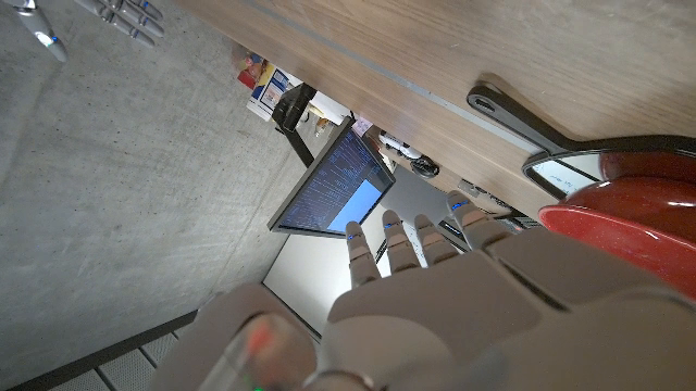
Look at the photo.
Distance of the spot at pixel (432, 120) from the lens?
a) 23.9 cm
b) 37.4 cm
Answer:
b) 37.4 cm
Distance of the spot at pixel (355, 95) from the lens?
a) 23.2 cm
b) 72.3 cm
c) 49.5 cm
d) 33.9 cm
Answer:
c) 49.5 cm
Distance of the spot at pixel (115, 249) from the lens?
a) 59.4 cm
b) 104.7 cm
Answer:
b) 104.7 cm
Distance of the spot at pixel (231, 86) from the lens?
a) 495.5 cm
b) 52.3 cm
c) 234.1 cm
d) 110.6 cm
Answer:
d) 110.6 cm
